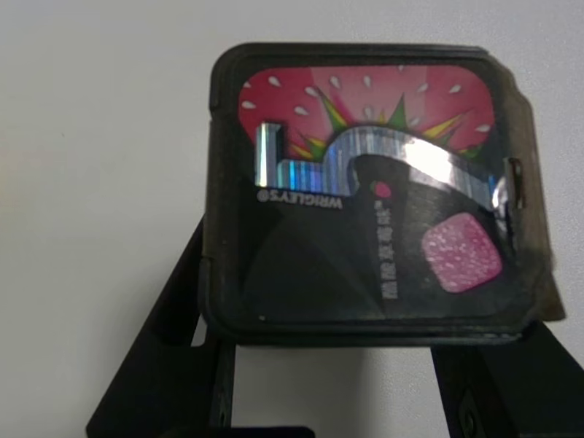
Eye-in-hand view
more remote of the spot at pixel column 86, row 46 and the spot at pixel column 349, row 326: the spot at pixel column 86, row 46
the spot at pixel column 351, row 279 depth from viewpoint: 75 millimetres
the spot at pixel column 349, row 326 to the box at pixel column 367, row 193 straight line: 22 millimetres
the spot at pixel column 240, row 378 distance from lens: 137 millimetres
depth at the box at pixel column 367, row 193: 78 millimetres
